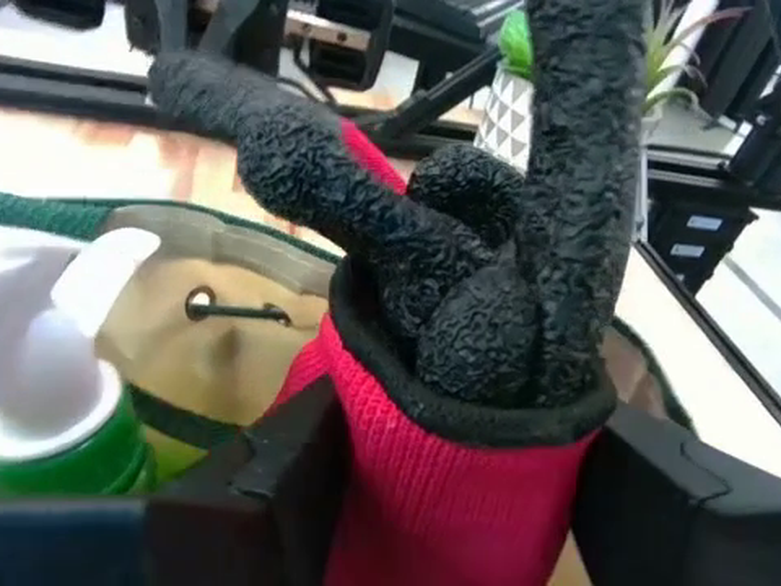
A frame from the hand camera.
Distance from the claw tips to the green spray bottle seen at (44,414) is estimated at 8 cm.
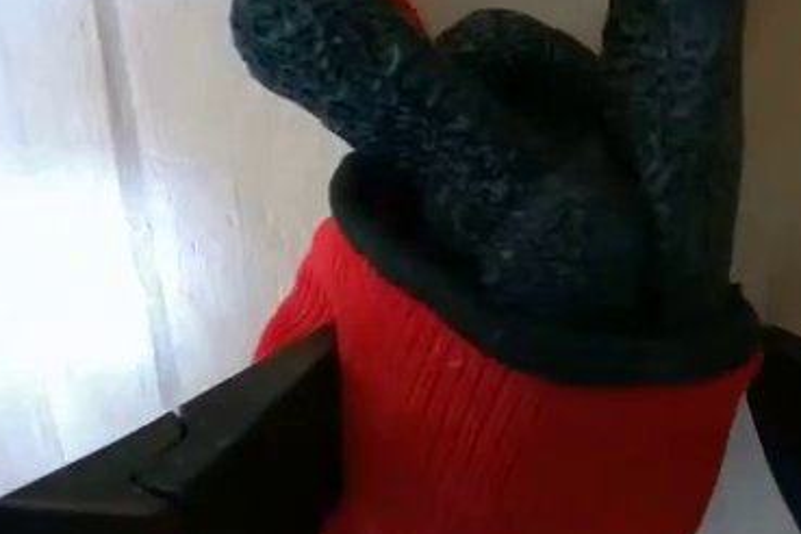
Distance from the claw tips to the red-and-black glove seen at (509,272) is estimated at 4 cm.
